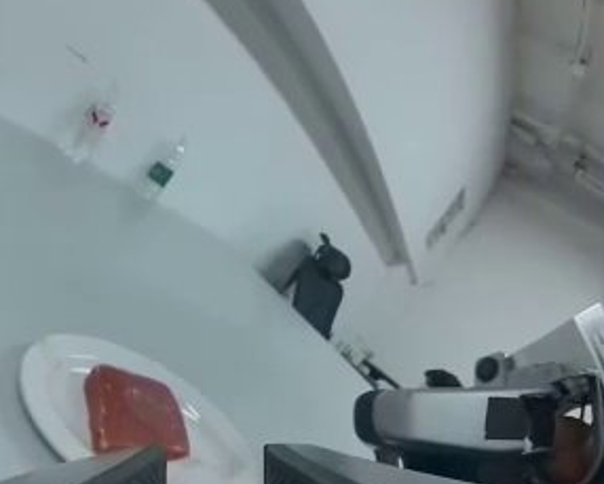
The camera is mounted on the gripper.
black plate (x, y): Black plate not found.
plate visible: Y.
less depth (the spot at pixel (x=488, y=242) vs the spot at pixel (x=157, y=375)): The spot at pixel (x=157, y=375).
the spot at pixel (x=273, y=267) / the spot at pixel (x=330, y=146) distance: 2 ft.
